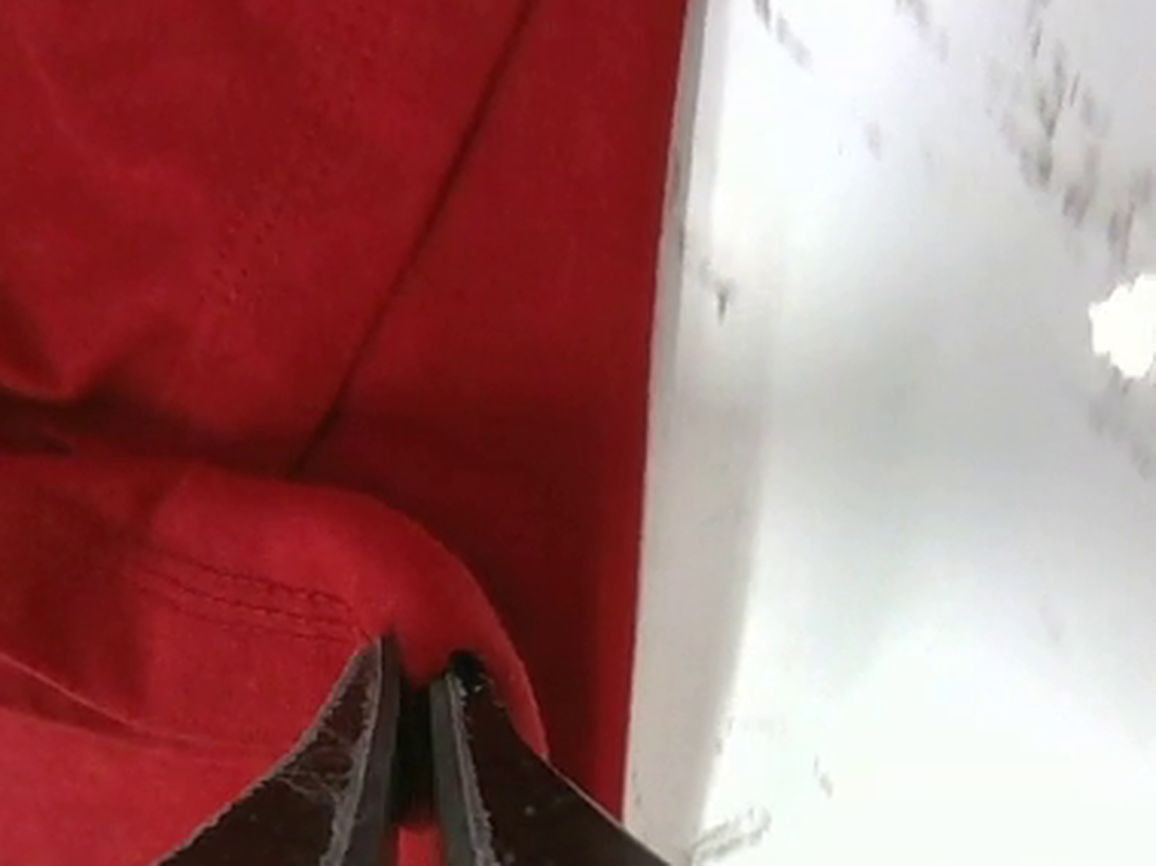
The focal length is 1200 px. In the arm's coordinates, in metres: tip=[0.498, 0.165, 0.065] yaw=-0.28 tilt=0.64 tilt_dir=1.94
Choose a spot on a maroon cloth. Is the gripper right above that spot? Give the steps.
Maroon cloth: at (80, 211)
Where the gripper would land: (524, 562)
Error right in the picture ≈ -0.075 m
Error up in the picture ≈ 0.049 m
Picture right, in the arm's axes = (cos(yaw), sin(yaw)) = (cos(-0.28), sin(-0.28)) = (0.961, -0.276)
Picture up, in the arm's axes = (-sin(yaw), cos(yaw)) = (0.276, 0.961)
Move = error right × picture right + error up × picture up = -0.075 × (0.961, -0.276) + 0.049 × (0.276, 0.961) = (-0.059, 0.068) m
Target = tip + move = (0.498, 0.165) + (-0.059, 0.068) = (0.439, 0.233) m
Length of the move = √((-0.059)² + 0.068²) = 0.090 m
Lined up (within 0.02 m)? 0.090 ≥ 0.02, so no
